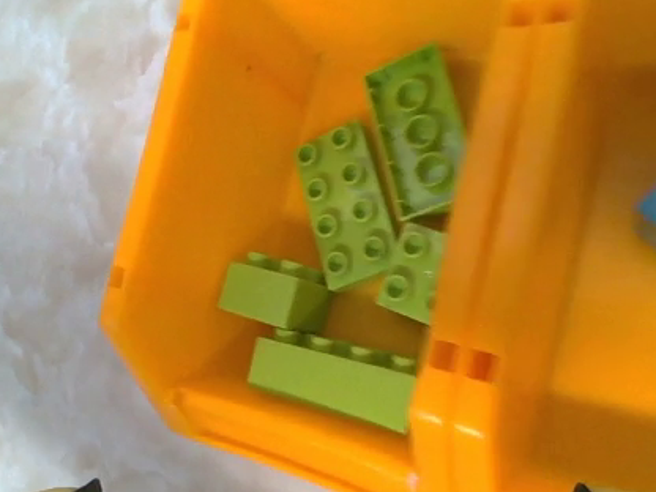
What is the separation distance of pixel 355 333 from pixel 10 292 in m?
0.216

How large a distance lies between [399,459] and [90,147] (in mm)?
245

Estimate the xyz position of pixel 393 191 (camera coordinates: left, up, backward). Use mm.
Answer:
(-26, 21, -248)

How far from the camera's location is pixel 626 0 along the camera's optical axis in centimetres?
17.5

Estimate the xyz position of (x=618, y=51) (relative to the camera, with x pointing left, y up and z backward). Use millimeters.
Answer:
(-90, 60, -195)

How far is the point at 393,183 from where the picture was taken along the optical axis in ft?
0.778

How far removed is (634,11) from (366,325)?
137mm

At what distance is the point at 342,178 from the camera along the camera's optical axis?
24.6 cm

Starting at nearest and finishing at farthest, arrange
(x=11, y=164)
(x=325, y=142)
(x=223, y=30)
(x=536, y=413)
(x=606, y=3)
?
(x=606, y=3), (x=536, y=413), (x=223, y=30), (x=325, y=142), (x=11, y=164)

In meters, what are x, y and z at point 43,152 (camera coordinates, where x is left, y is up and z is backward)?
(0.163, 0.053, -0.358)

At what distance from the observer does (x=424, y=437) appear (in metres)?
0.153

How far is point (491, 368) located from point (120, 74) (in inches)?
10.77

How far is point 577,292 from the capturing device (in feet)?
0.687

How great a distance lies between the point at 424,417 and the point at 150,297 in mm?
108

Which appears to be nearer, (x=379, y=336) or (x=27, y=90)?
(x=379, y=336)

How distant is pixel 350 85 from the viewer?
0.269 meters

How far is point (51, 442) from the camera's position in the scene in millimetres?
310

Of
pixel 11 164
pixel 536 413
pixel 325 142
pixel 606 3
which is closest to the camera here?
pixel 606 3

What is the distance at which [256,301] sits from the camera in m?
0.231

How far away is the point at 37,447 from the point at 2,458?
0.028 metres

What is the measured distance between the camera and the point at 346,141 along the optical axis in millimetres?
252

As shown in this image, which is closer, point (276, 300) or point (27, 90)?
point (276, 300)

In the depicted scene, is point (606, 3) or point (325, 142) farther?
point (325, 142)
